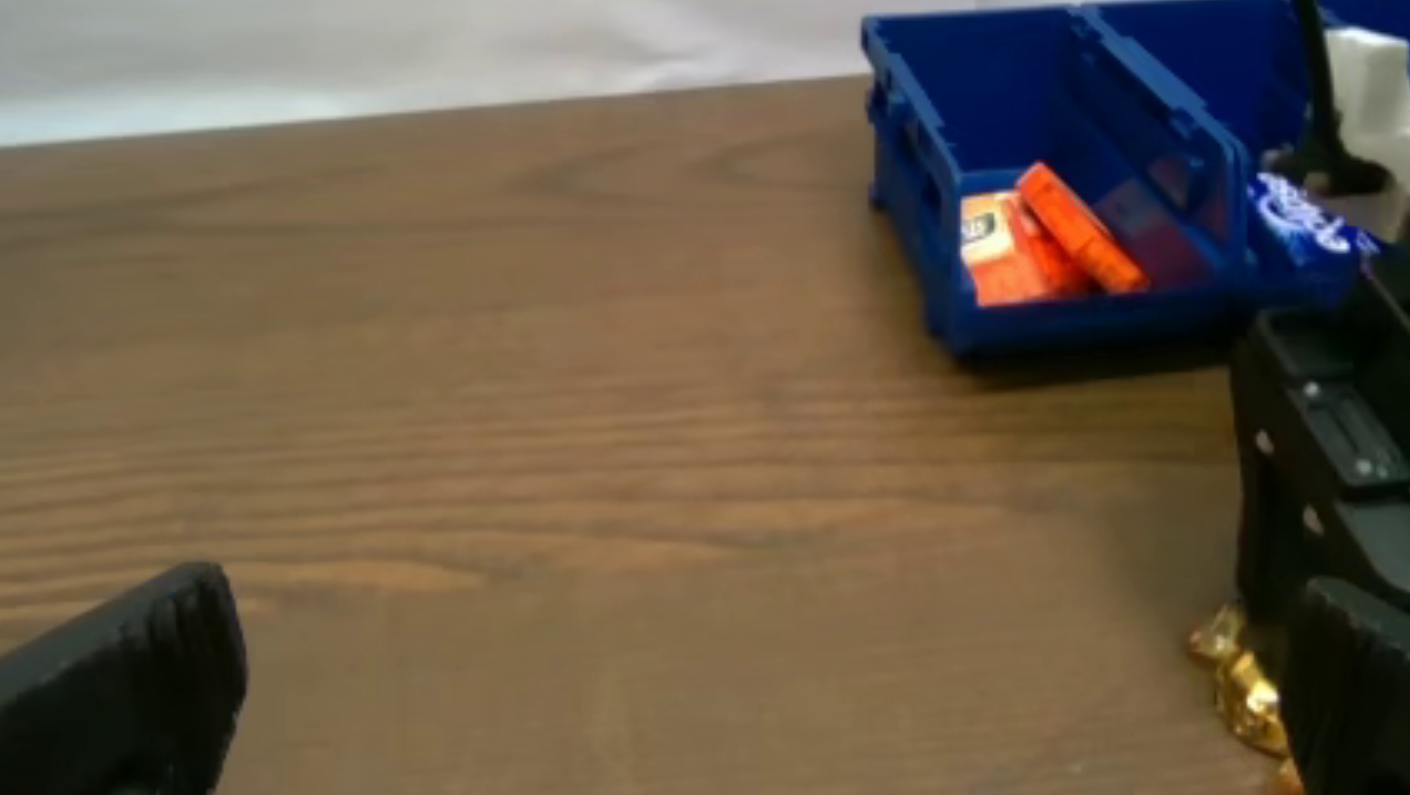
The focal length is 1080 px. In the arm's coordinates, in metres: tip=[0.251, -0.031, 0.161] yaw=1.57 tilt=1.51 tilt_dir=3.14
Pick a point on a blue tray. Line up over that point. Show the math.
Blue tray: pixel (1142, 94)
Spot straight below the gripper: below the picture
Offset right in the picture: about 0.132 m
Offset up in the picture: about 0.325 m
Picture right, in the arm's axes = (cos(yaw), sin(yaw)) = (cos(1.57), sin(1.57)) = (0.001, 1.000)
Picture up, in the arm's axes = (-sin(yaw), cos(yaw)) = (-1.000, 0.001)
Move = offset right * picture right + offset up * picture up = 0.132 * (0.001, 1.000) + 0.325 * (-1.000, 0.001) = (-0.325, 0.132) m
Target = tip + move = (0.251, -0.031) + (-0.325, 0.132) = (-0.074, 0.101) m
Distance to move = sqrt((-0.325)^2 + 0.132^2) = 0.351 m
Already lined up (within 0.02 m)? 0.351 >= 0.02, so no
